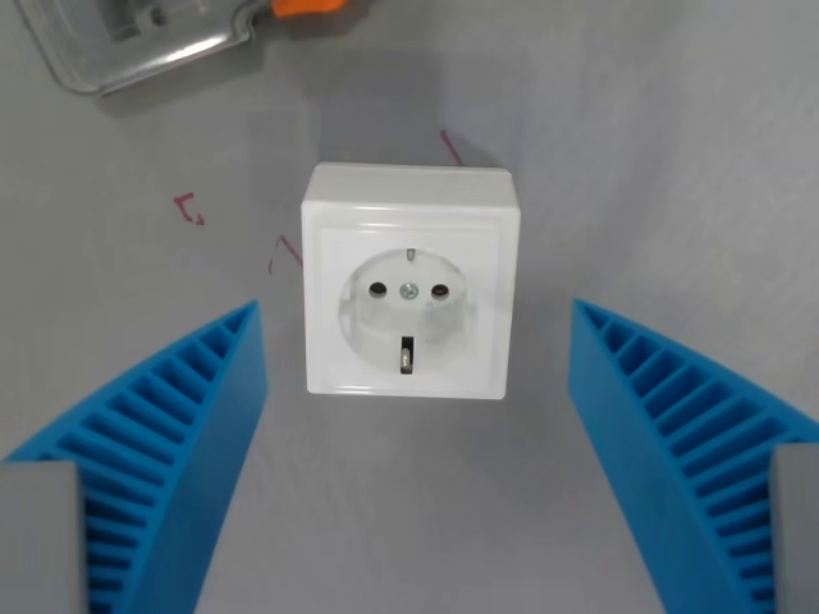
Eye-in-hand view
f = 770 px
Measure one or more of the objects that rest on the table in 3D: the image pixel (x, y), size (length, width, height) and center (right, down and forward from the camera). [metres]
- white power socket: [410, 271], [0.061, 0.060, 0.051], [0.000, -0.011, 0.242] m

